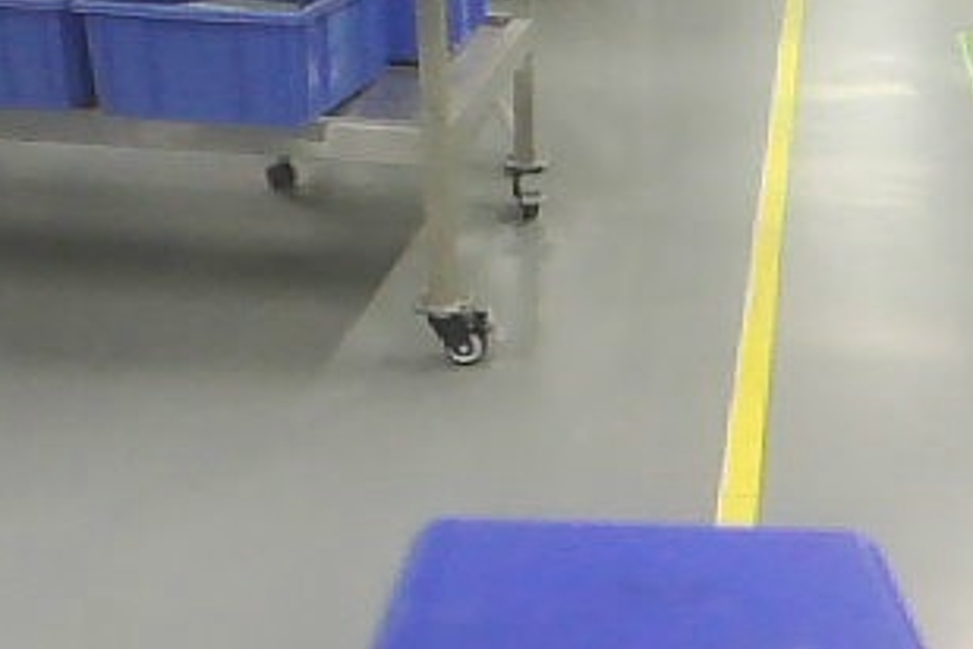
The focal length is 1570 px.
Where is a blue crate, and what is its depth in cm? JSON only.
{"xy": [177, 55], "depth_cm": 226.3}
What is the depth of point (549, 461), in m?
2.202
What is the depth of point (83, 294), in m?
2.725
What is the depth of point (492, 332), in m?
2.590
